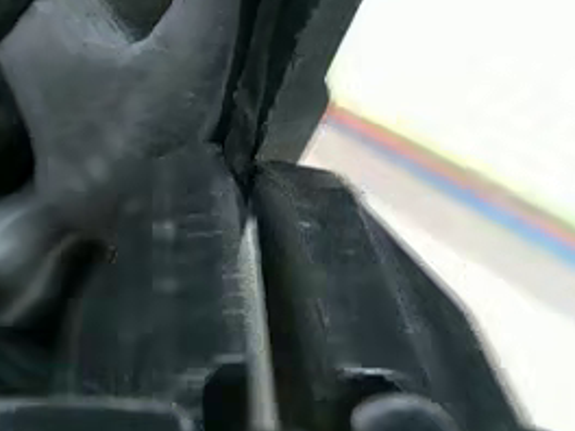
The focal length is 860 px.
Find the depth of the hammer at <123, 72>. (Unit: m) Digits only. 0.109
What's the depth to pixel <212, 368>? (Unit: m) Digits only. 0.068
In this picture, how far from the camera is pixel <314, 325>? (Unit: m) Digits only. 0.073
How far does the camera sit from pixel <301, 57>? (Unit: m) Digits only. 0.104
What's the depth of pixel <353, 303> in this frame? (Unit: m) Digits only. 0.075
